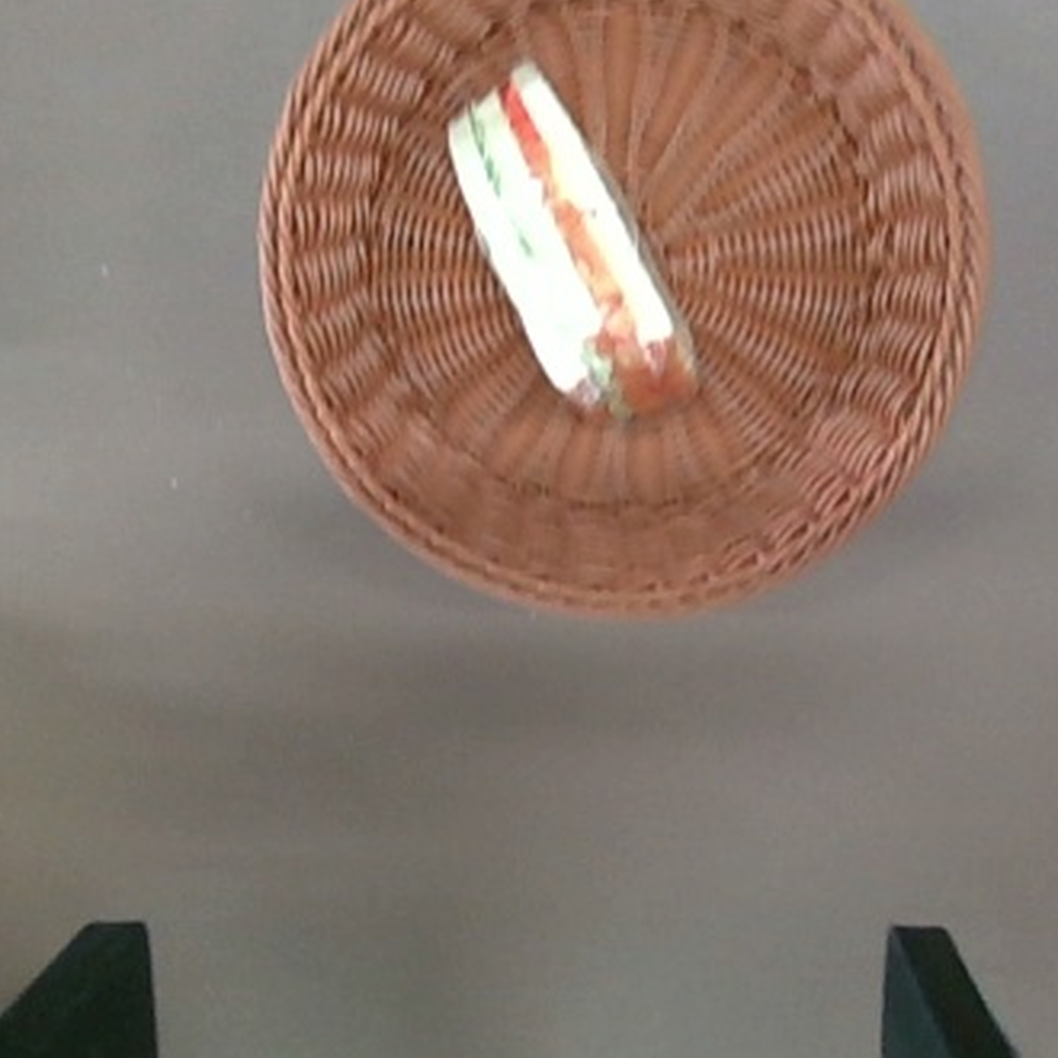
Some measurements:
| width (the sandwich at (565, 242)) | 5.2 centimetres |
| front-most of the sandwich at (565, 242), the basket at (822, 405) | the sandwich |
